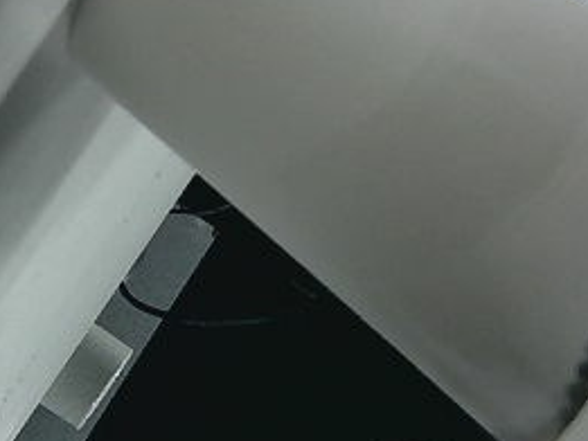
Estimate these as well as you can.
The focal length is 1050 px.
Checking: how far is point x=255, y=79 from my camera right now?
Roughly 6.0 inches from the viewpoint.
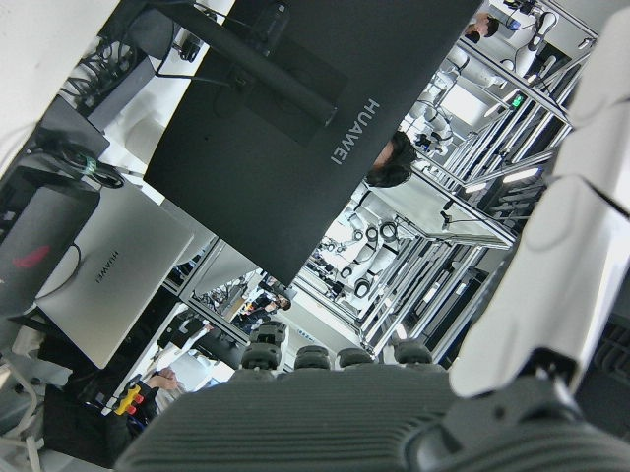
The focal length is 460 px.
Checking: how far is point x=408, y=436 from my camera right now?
Roughly 3.7 inches from the viewpoint.
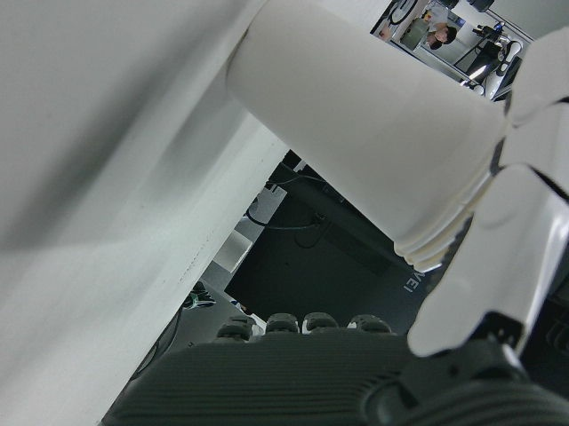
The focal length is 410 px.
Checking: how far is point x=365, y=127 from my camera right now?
Roughly 5.8 inches from the viewpoint.
